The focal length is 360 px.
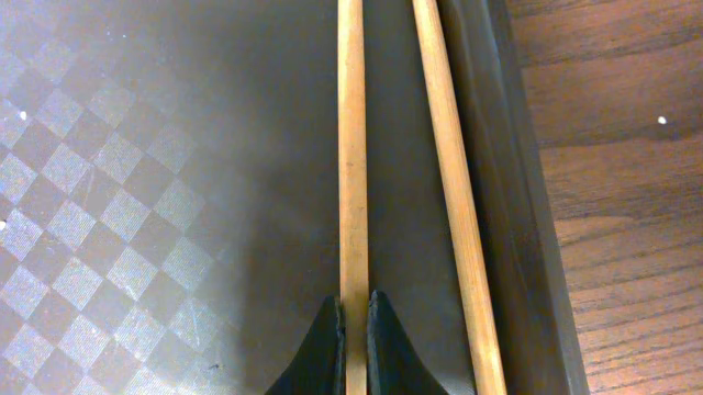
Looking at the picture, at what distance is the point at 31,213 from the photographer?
0.110m

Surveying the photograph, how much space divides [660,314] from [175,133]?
148mm

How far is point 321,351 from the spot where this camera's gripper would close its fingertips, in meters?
0.027

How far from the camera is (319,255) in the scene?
0.103 m

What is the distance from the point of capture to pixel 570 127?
0.102m

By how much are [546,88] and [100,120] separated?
0.447 ft

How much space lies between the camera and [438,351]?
0.098 m

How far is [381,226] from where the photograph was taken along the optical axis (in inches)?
4.00

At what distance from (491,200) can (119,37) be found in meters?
0.124

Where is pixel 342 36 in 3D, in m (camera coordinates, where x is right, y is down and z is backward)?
(-0.002, -0.046, -0.103)

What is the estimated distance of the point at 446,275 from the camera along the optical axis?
9.9 cm

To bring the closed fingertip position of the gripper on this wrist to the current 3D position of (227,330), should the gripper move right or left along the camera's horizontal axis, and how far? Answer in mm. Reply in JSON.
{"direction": "left", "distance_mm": 35}

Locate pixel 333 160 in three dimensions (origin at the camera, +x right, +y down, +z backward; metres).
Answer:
(-0.004, -0.010, -0.104)

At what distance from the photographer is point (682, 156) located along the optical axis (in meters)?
0.099

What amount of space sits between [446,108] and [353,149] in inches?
1.08

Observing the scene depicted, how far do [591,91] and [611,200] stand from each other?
32 mm

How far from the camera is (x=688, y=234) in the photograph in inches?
3.84

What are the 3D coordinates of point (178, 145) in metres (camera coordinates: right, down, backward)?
(-0.052, -0.015, -0.108)

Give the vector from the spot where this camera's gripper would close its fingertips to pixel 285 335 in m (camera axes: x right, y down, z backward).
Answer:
(-0.018, 0.005, -0.007)

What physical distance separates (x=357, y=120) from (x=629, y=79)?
0.080 m

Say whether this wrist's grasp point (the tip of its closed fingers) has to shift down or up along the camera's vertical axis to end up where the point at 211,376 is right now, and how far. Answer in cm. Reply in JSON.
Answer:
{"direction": "down", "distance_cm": 1.8}

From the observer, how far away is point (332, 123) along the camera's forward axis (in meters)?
0.105
